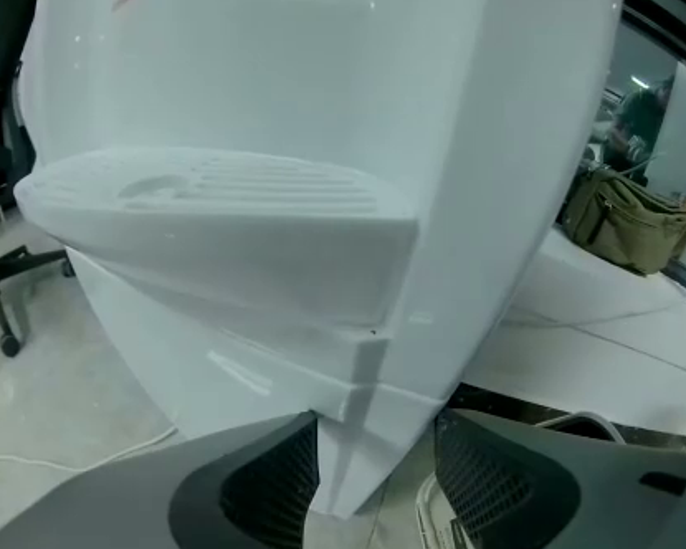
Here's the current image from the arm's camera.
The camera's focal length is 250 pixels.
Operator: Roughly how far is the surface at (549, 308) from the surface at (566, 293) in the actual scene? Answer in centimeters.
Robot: 3.4cm
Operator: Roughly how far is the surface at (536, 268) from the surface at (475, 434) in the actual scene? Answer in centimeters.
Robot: 33.1cm
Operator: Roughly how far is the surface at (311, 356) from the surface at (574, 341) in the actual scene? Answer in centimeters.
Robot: 45.3cm
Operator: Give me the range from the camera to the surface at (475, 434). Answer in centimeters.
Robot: 6.0cm
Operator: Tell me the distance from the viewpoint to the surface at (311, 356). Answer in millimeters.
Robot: 76mm
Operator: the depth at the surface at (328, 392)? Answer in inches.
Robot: 3.3in
